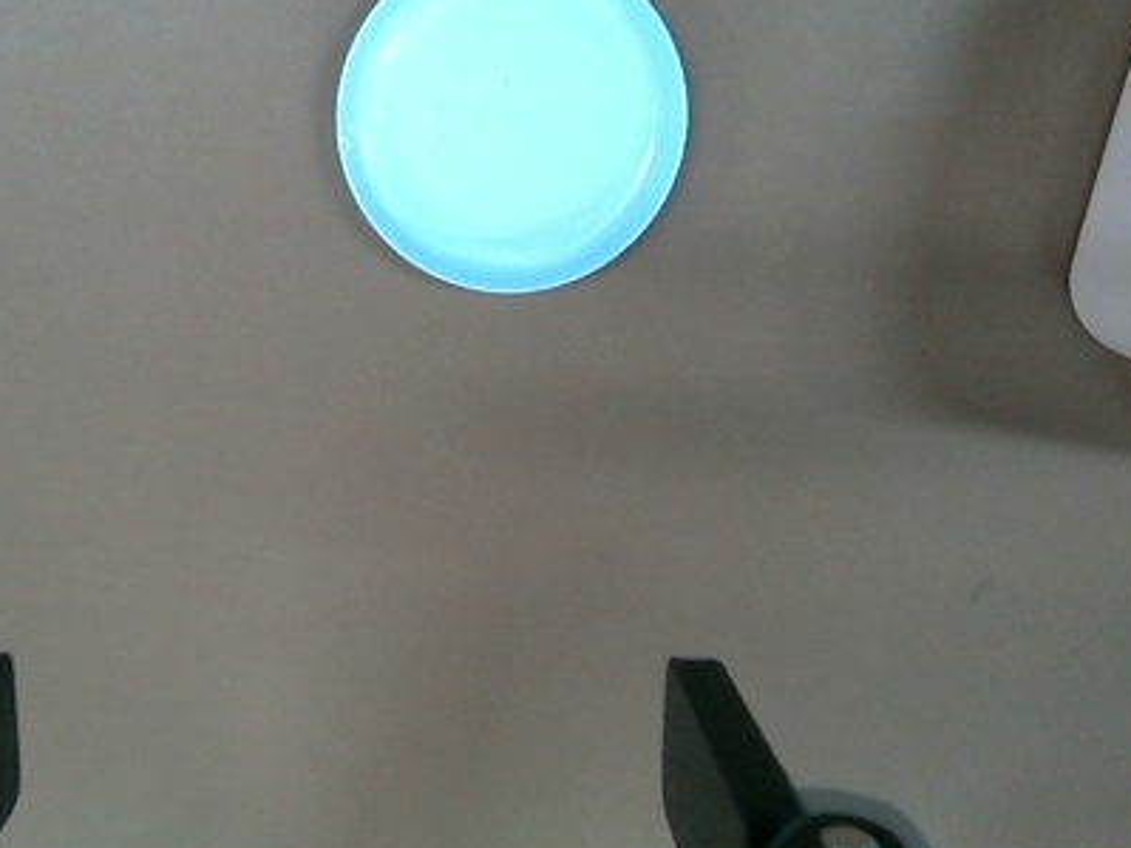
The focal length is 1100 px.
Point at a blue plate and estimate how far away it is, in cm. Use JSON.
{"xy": [508, 100], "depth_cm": 59.3}
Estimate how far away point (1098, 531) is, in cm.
63.9
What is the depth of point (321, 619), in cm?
65.8
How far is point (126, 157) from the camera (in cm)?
60.8
